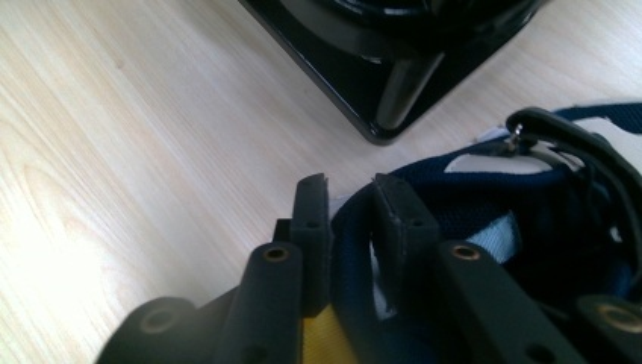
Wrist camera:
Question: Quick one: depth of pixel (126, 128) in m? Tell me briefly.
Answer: About 0.201 m from the camera.

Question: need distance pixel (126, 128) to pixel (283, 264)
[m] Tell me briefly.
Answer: roughly 0.180 m

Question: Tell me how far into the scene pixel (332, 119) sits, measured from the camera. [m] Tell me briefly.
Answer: Looks like 0.198 m.

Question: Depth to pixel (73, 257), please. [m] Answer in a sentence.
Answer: It's 0.186 m away.

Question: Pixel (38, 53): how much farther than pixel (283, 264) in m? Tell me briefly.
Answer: About 0.144 m further away.

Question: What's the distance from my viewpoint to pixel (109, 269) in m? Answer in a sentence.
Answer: Its depth is about 0.185 m.

